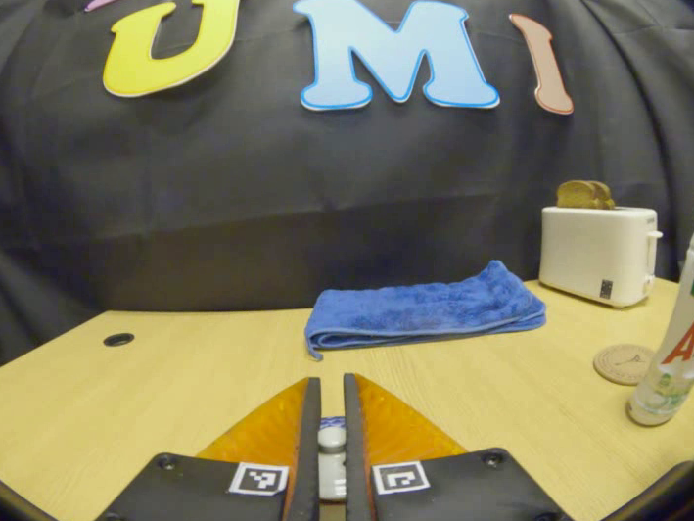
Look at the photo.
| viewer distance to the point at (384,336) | 40 cm |
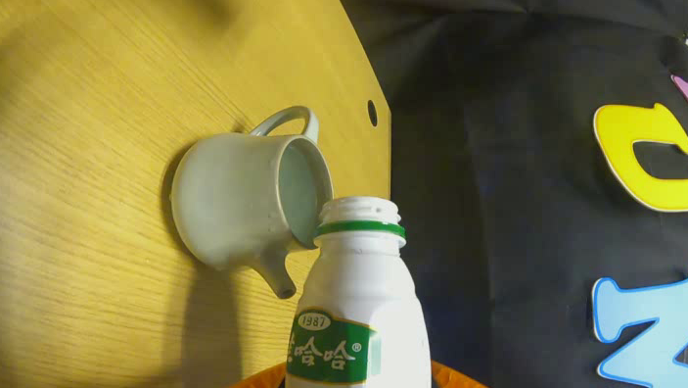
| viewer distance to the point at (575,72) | 48 cm |
